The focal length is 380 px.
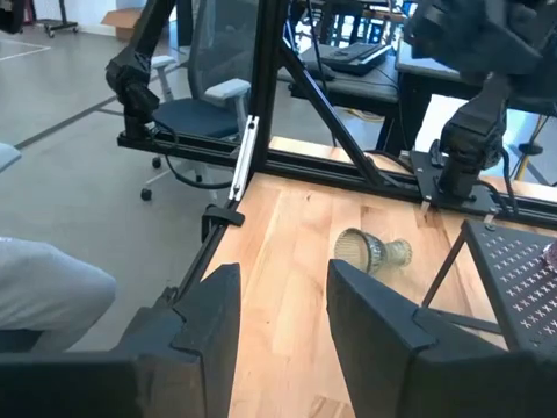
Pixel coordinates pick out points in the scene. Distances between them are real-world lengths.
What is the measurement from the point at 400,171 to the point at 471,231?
0.417 meters

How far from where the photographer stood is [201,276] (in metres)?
0.471

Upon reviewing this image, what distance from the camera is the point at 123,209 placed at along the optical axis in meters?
1.982

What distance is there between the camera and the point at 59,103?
3.192 metres

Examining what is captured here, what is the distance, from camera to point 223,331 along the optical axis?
0.069 meters

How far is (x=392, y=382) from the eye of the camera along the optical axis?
0.071m

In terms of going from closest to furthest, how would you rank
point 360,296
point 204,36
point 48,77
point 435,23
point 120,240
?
point 360,296
point 435,23
point 120,240
point 204,36
point 48,77

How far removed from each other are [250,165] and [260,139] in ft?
0.167

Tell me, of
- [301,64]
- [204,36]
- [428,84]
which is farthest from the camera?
[204,36]

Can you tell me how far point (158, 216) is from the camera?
197.0 centimetres

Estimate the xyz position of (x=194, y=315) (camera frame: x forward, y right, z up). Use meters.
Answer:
(0.069, -0.016, -0.020)

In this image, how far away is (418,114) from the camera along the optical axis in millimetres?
1060

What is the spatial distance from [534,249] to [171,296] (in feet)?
1.204

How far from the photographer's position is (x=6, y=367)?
32 mm

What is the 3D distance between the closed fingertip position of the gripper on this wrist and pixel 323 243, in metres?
0.461

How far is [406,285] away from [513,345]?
9.37 inches

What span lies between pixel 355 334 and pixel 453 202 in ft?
2.147

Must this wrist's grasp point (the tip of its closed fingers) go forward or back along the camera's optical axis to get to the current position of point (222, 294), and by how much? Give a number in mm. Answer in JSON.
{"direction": "back", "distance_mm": 31}

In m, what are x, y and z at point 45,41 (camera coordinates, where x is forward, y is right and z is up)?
(4.930, -3.203, 2.309)

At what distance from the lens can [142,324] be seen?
1.102ft

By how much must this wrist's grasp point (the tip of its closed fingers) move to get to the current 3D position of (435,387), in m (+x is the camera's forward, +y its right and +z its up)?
(-0.051, 0.021, -0.008)

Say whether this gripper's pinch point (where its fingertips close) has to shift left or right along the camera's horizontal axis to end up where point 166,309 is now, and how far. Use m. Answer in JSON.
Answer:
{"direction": "left", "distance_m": 0.113}

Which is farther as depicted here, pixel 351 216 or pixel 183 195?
pixel 183 195

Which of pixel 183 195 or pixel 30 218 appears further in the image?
pixel 183 195

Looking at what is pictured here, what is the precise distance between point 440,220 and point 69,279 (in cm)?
64.2

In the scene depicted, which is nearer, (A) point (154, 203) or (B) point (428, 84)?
(B) point (428, 84)

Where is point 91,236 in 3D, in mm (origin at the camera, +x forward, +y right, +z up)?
(1766, -914, -133)
